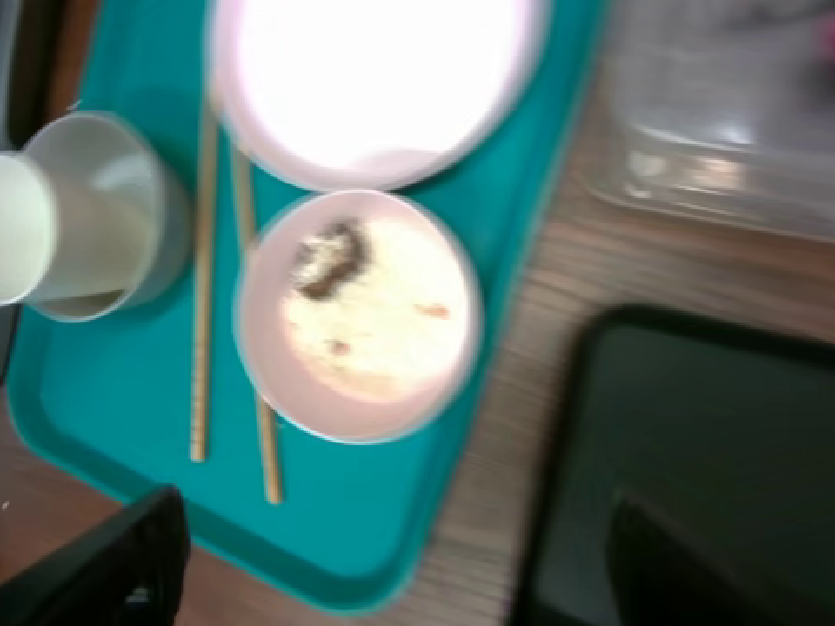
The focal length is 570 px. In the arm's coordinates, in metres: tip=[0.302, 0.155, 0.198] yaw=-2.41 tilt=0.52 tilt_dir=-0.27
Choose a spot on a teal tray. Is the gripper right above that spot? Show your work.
Teal tray: at (100, 372)
Where the gripper would land: (513, 381)
Offset right in the image ≈ -0.270 m
Offset up in the image ≈ -0.006 m
Image right, in the arm's axes = (cos(yaw), sin(yaw)) = (cos(-2.41), sin(-2.41)) = (-0.744, -0.668)
Image up, in the arm's axes = (-sin(yaw), cos(yaw)) = (0.668, -0.744)
Move = offset right · image right + offset up · image up = -0.270 · (-0.744, -0.668) + (-0.006) · (0.668, -0.744) = (0.197, 0.185) m
Goal = tip + move = (0.302, 0.155) + (0.197, 0.185) = (0.499, 0.340) m
Distance to move = √(0.197² + 0.185²) = 0.270 m
Lined up (within 0.02 m)? 0.270 ≥ 0.02, so no
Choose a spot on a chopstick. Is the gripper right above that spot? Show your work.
Chopstick: at (239, 162)
Where the gripper would land: (513, 381)
Offset right in the image ≈ -0.163 m
Offset up in the image ≈ 0.125 m
Image right, in the arm's axes = (cos(yaw), sin(yaw)) = (cos(-2.41), sin(-2.41)) = (-0.744, -0.668)
Image up, in the arm's axes = (-sin(yaw), cos(yaw)) = (0.668, -0.744)
Move = offset right · image right + offset up · image up = -0.163 · (-0.744, -0.668) + 0.125 · (0.668, -0.744) = (0.205, 0.016) m
Goal = tip + move = (0.302, 0.155) + (0.205, 0.016) = (0.507, 0.171) m
Distance to move = √(0.205² + 0.016²) = 0.206 m
Lined up (within 0.02 m)? 0.206 ≥ 0.02, so no
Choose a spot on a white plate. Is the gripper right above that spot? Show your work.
White plate: at (367, 86)
Where the gripper would land: (513, 381)
Offset right in the image ≈ -0.079 m
Offset up in the image ≈ 0.160 m
Image right, in the arm's axes = (cos(yaw), sin(yaw)) = (cos(-2.41), sin(-2.41)) = (-0.744, -0.668)
Image up, in the arm's axes = (-sin(yaw), cos(yaw)) = (0.668, -0.744)
Move = offset right · image right + offset up · image up = -0.079 · (-0.744, -0.668) + 0.160 · (0.668, -0.744) = (0.166, -0.066) m
Goal = tip + move = (0.302, 0.155) + (0.166, -0.066) = (0.468, 0.089) m
Distance to move = √(0.166² + (-0.066)²) = 0.179 m
Lined up (within 0.02 m)? 0.179 ≥ 0.02, so no
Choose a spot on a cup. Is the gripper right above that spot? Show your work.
Cup: at (42, 237)
Where the gripper would land: (513, 381)
Offset right in the image ≈ -0.216 m
Offset up in the image ≈ 0.070 m
Image right, in the arm's axes = (cos(yaw), sin(yaw)) = (cos(-2.41), sin(-2.41)) = (-0.744, -0.668)
Image up, in the arm's axes = (-sin(yaw), cos(yaw)) = (0.668, -0.744)
Move = offset right · image right + offset up · image up = -0.216 · (-0.744, -0.668) + 0.070 · (0.668, -0.744) = (0.207, 0.092) m
Goal = tip + move = (0.302, 0.155) + (0.207, 0.092) = (0.509, 0.247) m
Distance to move = √(0.207² + 0.092²) = 0.227 m
Lined up (within 0.02 m)? 0.227 ≥ 0.02, so no
